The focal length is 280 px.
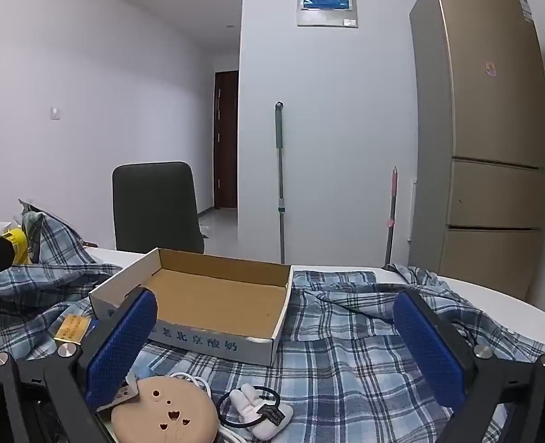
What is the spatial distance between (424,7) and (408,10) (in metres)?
0.324

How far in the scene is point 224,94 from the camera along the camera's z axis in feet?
13.171

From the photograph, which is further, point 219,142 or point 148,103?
point 219,142

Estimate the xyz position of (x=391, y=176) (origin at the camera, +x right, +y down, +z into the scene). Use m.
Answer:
(0.612, -0.226, 1.350)

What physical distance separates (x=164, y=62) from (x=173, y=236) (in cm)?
239.8

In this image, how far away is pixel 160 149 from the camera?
9.309 feet

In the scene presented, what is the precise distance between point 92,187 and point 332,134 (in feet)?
5.960

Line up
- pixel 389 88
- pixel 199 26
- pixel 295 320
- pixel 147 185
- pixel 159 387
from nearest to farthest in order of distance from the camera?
pixel 159 387, pixel 295 320, pixel 147 185, pixel 389 88, pixel 199 26

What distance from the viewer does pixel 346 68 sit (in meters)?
1.263

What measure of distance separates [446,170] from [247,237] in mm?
1087

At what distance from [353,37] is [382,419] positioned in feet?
5.136

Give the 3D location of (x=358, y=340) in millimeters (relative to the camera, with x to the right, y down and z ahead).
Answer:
(105, 147, 314)

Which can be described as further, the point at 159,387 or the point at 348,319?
the point at 348,319

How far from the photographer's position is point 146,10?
2031mm

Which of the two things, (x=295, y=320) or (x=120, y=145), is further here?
(x=120, y=145)

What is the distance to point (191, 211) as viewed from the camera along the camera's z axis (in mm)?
1230

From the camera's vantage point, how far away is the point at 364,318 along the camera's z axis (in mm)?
358

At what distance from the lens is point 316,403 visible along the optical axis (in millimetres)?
217

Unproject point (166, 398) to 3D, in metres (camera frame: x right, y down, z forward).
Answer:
(-0.082, 0.138, 0.176)

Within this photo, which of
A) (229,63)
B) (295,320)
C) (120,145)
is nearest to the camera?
(295,320)

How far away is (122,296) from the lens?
36.5 centimetres

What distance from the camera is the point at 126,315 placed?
0.082m

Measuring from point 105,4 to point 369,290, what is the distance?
8.760 feet
